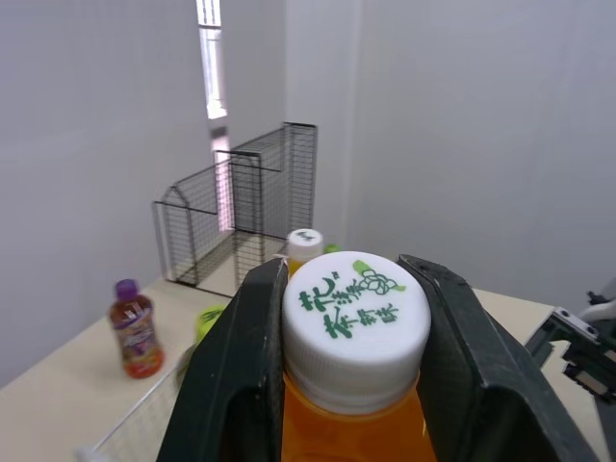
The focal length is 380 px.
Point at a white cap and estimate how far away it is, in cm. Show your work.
Position in the image: (356, 312)
Endpoints: (356, 252), (356, 414)
Span in pixels = 414 - 252 = 162 px
True span ~ 3.4 cm
Distance = focal length * true span / span in pixels = 380 * 3.4 / 162 = 8.0 cm
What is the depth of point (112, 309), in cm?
51.9
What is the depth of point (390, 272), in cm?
8.4
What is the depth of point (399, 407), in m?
0.079
